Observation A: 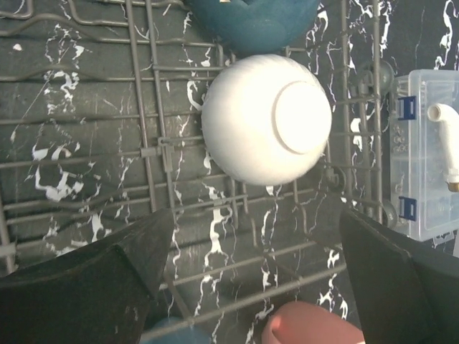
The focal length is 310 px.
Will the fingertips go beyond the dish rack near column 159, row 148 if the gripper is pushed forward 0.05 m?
no
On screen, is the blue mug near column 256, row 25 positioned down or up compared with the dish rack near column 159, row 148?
up
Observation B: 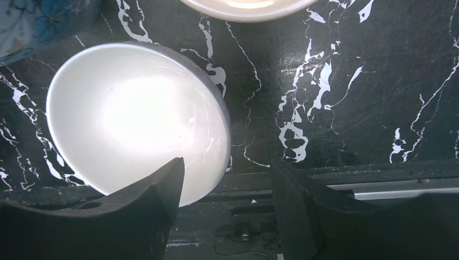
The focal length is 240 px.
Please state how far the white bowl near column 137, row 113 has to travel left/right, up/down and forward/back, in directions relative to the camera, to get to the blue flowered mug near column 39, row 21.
0.011 m left / 0.035 m up / 0.087 m back
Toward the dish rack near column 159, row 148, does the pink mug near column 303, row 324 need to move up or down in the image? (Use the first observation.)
up
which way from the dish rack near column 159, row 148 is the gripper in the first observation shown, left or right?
right
